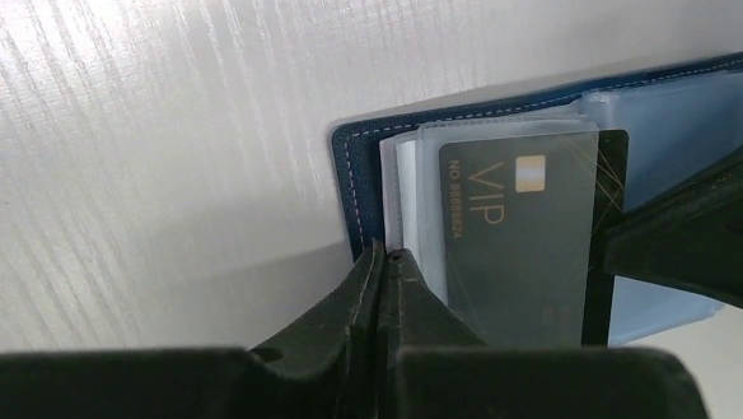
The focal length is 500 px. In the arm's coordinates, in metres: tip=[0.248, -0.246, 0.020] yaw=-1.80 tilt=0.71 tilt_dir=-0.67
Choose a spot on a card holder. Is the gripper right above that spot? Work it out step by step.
Card holder: at (354, 140)
Spot straight below the gripper: (383, 253)
Gap right in the image ≈ -0.008 m
Gap up in the image ≈ 0.036 m
Image right, in the arm's axes = (cos(yaw), sin(yaw)) = (cos(-1.80), sin(-1.80)) = (-0.227, -0.974)
Image up, in the arm's axes = (-sin(yaw), cos(yaw)) = (0.974, -0.227)
Move = gap right × image right + gap up × image up = -0.008 × (-0.227, -0.974) + 0.036 × (0.974, -0.227) = (0.037, 0.000) m
New position = tip + move = (0.248, -0.246) + (0.037, 0.000) = (0.285, -0.246) m
Distance to move = √(0.037² + 0.000²) = 0.037 m
Lined up (within 0.02 m)? 0.037 ≥ 0.02, so no
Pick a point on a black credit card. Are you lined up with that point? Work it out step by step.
Black credit card: at (529, 203)
Spot straight below the gripper: (383, 253)
Gap right in the image ≈ 0.040 m
Gap up in the image ≈ 0.017 m
Image right, in the arm's axes = (cos(yaw), sin(yaw)) = (cos(-1.80), sin(-1.80)) = (-0.227, -0.974)
Image up, in the arm's axes = (-sin(yaw), cos(yaw)) = (0.974, -0.227)
Move = gap right × image right + gap up × image up = 0.040 × (-0.227, -0.974) + 0.017 × (0.974, -0.227) = (0.007, -0.043) m
New position = tip + move = (0.248, -0.246) + (0.007, -0.043) = (0.255, -0.289) m
Distance to move = √(0.007² + (-0.043)²) = 0.044 m
Lined up (within 0.02 m)? 0.044 ≥ 0.02, so no
